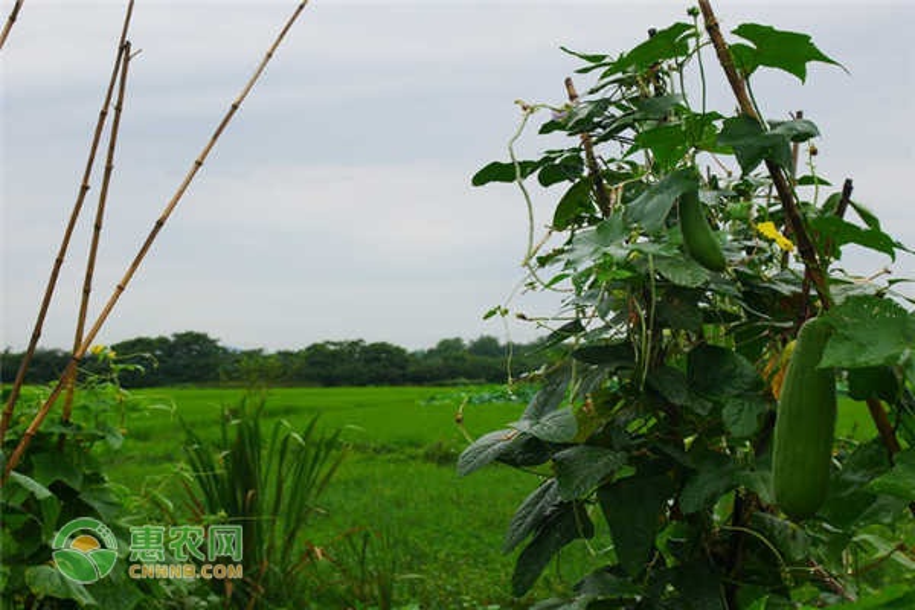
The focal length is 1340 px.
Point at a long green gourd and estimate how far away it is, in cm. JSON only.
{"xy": [804, 426], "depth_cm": 233.6}
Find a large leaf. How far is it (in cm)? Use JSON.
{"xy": [775, 51], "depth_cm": 257.1}
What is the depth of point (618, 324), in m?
2.902
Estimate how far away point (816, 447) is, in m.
2.336
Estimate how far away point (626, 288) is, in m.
2.916
